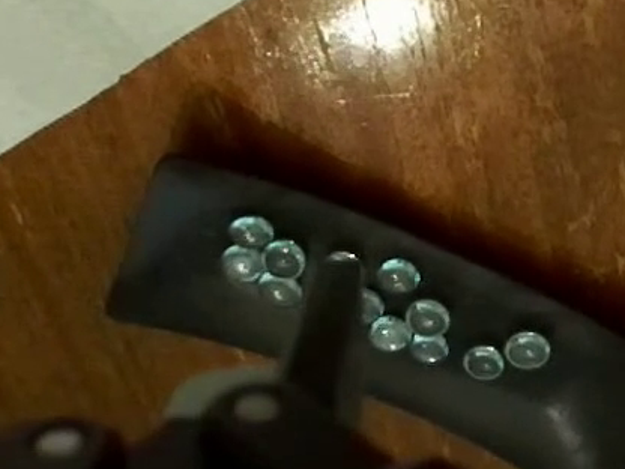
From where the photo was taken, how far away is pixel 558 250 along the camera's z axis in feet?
1.608

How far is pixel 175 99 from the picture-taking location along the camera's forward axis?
1.594 ft

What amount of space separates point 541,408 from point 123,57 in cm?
24.5

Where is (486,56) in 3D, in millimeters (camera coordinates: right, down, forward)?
(71, -73, 441)

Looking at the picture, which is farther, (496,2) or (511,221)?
(511,221)

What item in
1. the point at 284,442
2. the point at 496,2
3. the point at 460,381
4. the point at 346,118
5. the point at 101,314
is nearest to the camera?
the point at 284,442

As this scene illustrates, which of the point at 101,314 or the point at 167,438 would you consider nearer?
the point at 167,438

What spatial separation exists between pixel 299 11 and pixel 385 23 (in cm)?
3.5

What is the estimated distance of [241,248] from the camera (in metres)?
0.507

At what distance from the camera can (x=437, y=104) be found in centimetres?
45.9

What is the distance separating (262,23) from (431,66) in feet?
0.235

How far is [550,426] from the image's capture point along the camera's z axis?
1.684 ft

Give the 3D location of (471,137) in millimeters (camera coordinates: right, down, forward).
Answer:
(68, -41, 465)

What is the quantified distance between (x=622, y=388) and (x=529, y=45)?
0.166m

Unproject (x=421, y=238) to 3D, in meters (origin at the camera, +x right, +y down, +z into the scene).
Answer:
(0.048, 0.002, 0.481)

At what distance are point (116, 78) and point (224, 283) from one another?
0.350 feet

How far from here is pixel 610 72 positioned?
43.3 centimetres

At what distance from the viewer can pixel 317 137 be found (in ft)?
1.579

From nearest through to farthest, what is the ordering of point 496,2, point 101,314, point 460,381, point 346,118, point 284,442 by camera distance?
point 284,442 → point 496,2 → point 346,118 → point 460,381 → point 101,314

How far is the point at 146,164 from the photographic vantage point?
1.677 ft

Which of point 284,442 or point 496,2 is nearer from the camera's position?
point 284,442

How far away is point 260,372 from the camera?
1.892 ft

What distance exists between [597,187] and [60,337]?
289mm
